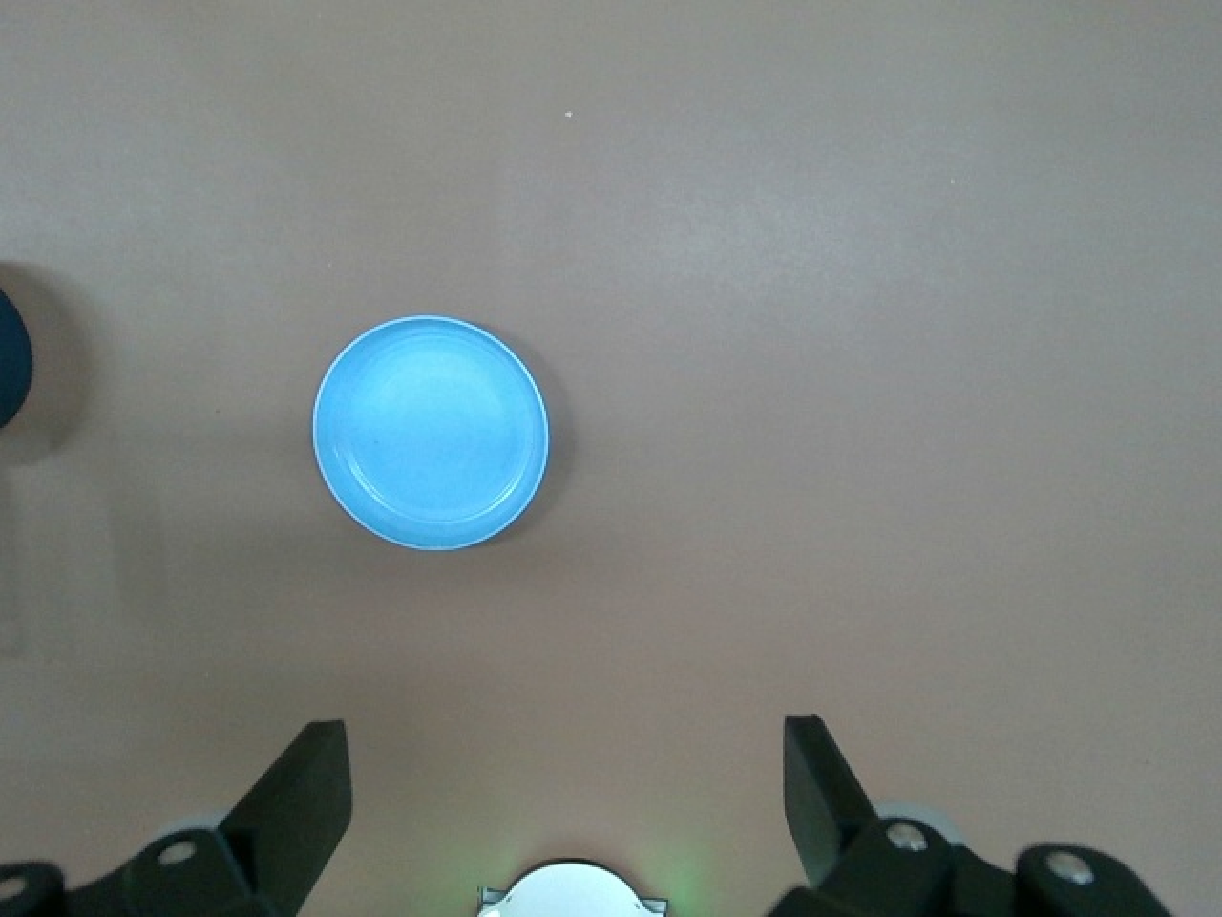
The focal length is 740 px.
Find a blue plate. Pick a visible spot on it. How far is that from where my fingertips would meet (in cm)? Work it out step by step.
Where the fingertips would meet: at (566, 730), depth ≈ 16.4 cm
Blue plate: at (430, 415), depth ≈ 62.8 cm
Ahead = object depth − fingertip depth = 62.8 − 16.4 = 46.4 cm
Right of the fingertips ≈ -14.6 cm
Down from the fingertips ≈ -9.9 cm
Total distance = √(ahead² + right² + down²) = √(46.4² + (-14.6)² + (-9.9)²) = 49.6 cm
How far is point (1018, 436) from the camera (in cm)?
63.0
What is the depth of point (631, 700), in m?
0.681
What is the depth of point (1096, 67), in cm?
57.4
